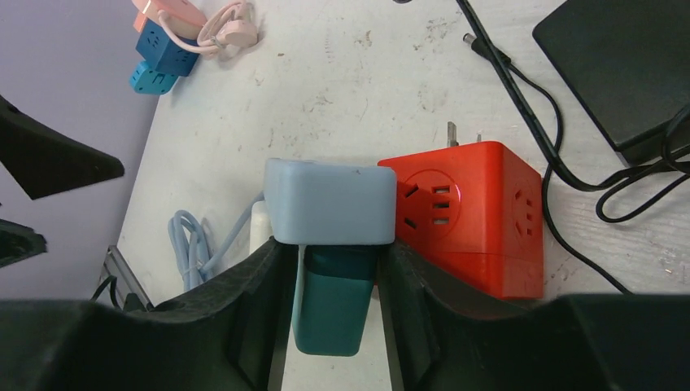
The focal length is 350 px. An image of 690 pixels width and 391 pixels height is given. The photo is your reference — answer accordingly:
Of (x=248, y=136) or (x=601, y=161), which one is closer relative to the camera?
(x=601, y=161)

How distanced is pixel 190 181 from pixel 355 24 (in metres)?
0.306

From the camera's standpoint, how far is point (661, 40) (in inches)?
4.89

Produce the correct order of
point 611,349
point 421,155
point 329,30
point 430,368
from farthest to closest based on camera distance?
point 329,30 → point 421,155 → point 430,368 → point 611,349

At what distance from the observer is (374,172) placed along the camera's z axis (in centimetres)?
11.9

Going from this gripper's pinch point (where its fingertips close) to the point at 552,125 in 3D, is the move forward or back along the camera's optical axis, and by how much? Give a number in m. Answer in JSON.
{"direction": "forward", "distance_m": 0.023}

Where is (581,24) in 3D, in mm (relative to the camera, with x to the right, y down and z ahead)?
(99, -71, 144)

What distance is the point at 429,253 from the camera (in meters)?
0.136

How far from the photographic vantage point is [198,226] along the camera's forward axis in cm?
38.9

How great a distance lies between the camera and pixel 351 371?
0.228 m

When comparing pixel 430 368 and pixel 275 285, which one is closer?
pixel 430 368

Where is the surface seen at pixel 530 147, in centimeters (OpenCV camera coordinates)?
(9.5, -2.4, 17.8)

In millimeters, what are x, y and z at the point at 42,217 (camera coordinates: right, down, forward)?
(-516, 38, 600)

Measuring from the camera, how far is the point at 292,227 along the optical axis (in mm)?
114

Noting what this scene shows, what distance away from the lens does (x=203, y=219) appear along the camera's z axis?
1.387 feet

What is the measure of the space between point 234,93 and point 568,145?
371 millimetres

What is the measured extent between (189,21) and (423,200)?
1.665 feet

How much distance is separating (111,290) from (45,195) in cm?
32.4

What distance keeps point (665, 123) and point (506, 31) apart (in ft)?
0.350

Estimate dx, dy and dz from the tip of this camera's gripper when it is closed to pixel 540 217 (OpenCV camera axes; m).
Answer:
(0.093, -0.008, 0.010)

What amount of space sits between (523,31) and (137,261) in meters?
0.600

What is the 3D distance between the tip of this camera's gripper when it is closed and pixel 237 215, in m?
0.244

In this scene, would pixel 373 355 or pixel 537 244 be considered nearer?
pixel 537 244

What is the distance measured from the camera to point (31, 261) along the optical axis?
60.4 cm

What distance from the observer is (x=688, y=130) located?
0.393 feet

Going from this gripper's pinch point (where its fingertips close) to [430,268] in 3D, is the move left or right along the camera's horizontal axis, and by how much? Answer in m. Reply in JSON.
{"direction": "right", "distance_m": 0.028}

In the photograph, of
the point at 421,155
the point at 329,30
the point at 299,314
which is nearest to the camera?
the point at 299,314
